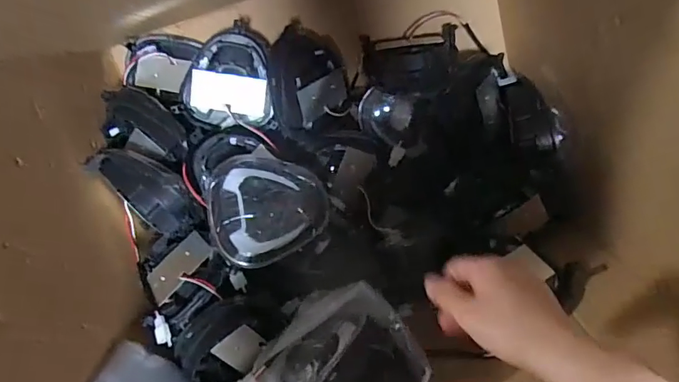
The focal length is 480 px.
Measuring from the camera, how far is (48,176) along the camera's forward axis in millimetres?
547

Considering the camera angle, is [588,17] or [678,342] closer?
[678,342]

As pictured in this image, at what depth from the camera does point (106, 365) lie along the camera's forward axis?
52.2cm

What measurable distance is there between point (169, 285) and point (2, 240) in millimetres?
208

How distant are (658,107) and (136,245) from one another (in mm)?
646

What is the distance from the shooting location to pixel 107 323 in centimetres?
55.3

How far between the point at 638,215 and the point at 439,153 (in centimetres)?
26.8

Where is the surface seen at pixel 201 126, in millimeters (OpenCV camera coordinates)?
(-199, -94, 695)

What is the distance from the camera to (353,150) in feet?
2.403

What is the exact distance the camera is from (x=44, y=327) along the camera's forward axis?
471 mm

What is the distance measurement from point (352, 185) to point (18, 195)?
1.385 feet

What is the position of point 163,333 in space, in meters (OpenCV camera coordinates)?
(-0.215, 0.174, 0.586)

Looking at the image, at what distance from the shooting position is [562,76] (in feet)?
2.099

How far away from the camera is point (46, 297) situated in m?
0.489

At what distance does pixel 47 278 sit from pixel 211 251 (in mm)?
192

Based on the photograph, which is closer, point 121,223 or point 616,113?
point 616,113

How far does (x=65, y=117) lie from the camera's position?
60.8cm

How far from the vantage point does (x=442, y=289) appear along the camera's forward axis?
0.388m

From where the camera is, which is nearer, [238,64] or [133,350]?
[133,350]

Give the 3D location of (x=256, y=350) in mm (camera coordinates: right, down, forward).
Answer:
(-99, 190, 573)

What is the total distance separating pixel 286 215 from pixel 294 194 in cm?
2.9

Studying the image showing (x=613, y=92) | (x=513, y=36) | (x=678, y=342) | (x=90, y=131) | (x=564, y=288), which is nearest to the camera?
(x=678, y=342)

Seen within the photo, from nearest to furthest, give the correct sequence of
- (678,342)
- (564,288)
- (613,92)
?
(678,342)
(613,92)
(564,288)
